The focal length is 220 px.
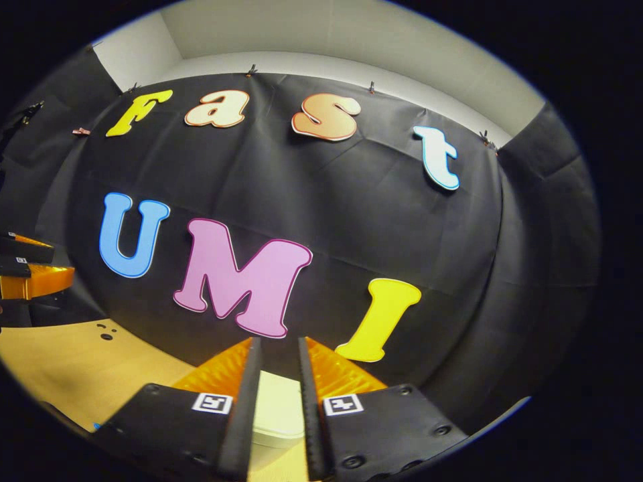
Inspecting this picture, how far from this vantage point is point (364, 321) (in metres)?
0.511

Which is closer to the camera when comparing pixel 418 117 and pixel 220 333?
pixel 220 333

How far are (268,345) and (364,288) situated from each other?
311 millimetres

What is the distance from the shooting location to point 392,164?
54.4cm

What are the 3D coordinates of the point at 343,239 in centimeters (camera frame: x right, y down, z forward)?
(5.5, -0.5, 52.0)

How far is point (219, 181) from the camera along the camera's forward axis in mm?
510

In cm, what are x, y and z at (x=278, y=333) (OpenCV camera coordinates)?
(-10.3, 27.4, 50.4)

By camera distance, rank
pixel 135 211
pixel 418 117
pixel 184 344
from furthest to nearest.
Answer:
pixel 418 117 > pixel 184 344 > pixel 135 211

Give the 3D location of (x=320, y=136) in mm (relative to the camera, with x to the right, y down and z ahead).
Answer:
(10, -333, 540)

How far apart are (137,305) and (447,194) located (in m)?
1.062

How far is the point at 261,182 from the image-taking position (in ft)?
1.704

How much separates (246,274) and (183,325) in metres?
0.295

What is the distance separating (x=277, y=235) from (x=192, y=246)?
233 mm

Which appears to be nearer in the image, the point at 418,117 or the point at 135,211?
the point at 135,211

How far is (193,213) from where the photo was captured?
19.58 inches

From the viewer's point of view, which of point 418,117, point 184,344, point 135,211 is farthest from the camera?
point 418,117

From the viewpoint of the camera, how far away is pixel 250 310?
1.638 feet

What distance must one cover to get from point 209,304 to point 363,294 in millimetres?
404

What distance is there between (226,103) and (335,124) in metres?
0.375

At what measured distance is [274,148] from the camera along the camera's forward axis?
1.750ft

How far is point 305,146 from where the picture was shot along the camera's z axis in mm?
539

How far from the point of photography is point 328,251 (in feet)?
1.695
